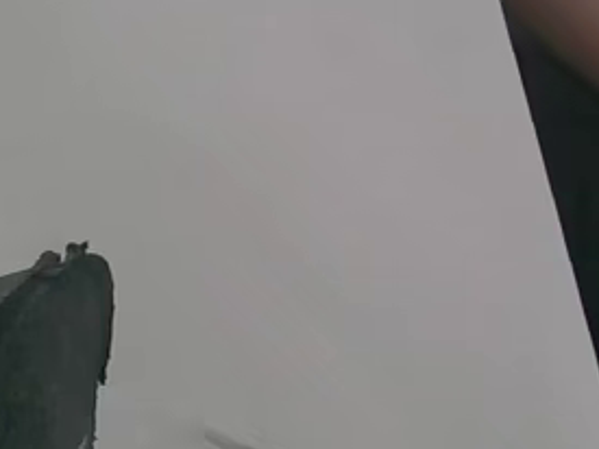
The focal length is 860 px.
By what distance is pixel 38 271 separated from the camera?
0.091 m

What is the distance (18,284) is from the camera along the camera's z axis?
0.084 m

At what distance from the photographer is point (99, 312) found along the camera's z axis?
103 millimetres

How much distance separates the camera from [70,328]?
3.54 inches
